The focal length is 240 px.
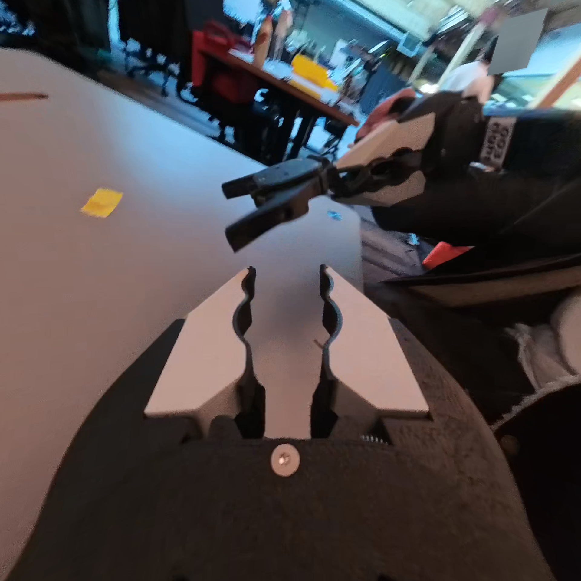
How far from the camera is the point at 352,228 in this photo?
0.507 meters

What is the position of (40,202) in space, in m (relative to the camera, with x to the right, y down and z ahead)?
(-0.259, -0.091, 0.253)

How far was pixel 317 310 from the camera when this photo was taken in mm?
302

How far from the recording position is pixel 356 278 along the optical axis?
1.261 ft

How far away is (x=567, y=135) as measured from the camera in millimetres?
169

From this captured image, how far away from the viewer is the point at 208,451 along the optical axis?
0.051m

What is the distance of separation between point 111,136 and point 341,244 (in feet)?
1.369

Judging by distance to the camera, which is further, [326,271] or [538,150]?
[538,150]

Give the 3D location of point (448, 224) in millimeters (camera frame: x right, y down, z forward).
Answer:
(237, -100, 367)

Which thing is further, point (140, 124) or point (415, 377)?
point (140, 124)

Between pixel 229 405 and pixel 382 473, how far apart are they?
41mm

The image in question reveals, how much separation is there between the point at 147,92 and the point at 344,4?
4621 mm

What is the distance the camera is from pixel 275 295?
0.293 m

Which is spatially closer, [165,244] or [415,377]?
[415,377]

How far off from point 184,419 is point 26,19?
3.241 meters

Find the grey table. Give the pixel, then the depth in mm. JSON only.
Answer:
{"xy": [126, 251], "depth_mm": 253}

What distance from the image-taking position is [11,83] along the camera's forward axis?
38.5 centimetres

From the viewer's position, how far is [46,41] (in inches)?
67.24
